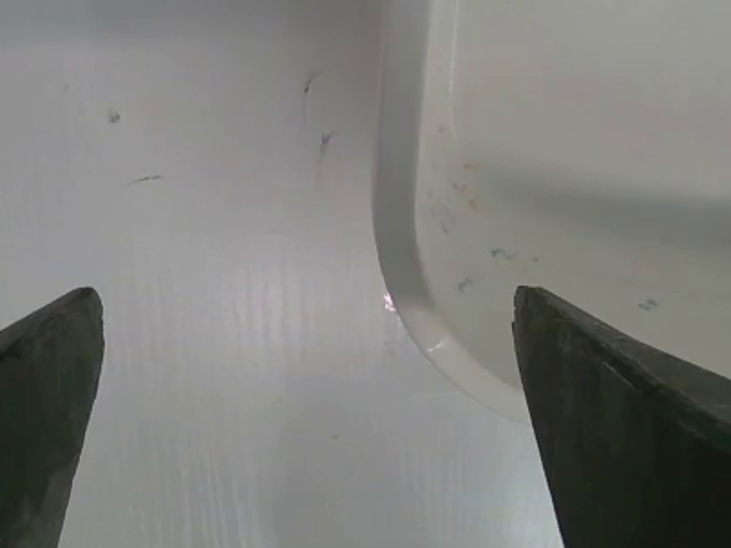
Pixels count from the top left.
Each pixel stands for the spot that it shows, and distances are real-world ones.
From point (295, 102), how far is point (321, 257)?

53 mm.

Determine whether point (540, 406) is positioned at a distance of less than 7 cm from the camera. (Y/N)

N.

